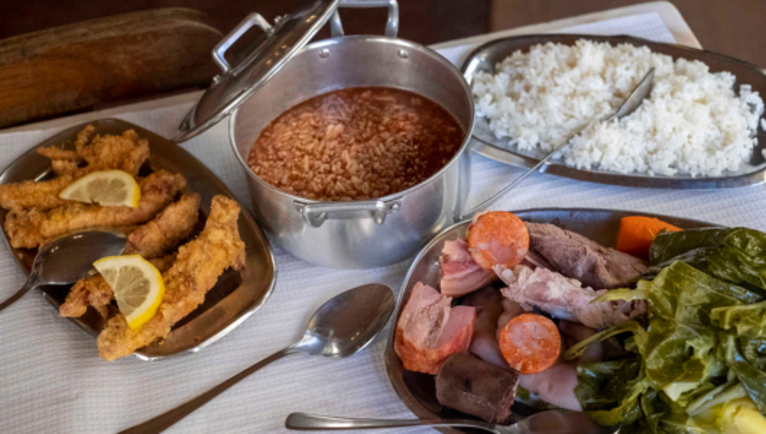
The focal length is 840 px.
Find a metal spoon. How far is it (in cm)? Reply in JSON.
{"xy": [562, 145], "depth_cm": 64.3}
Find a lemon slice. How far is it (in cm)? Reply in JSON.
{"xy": [104, 190], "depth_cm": 61.6}
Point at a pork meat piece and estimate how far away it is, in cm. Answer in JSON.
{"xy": [565, 297], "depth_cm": 51.1}
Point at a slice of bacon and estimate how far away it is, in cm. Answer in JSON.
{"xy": [432, 330], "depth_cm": 52.1}
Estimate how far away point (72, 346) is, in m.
0.569
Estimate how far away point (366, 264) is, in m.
0.598
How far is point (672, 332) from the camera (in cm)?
47.0
